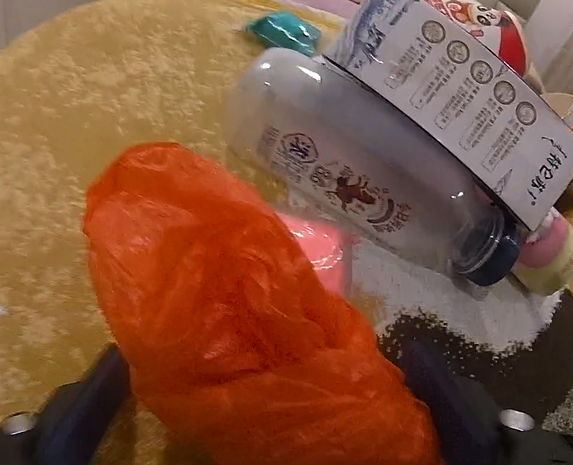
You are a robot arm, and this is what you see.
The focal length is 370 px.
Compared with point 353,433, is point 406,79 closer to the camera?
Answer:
no
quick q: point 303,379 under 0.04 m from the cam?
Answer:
no
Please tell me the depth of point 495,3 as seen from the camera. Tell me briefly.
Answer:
The camera is 1.710 m from point 495,3.
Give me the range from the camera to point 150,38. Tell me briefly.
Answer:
It's 0.227 m away.
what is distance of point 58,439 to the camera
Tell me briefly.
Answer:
Roughly 0.060 m from the viewpoint.
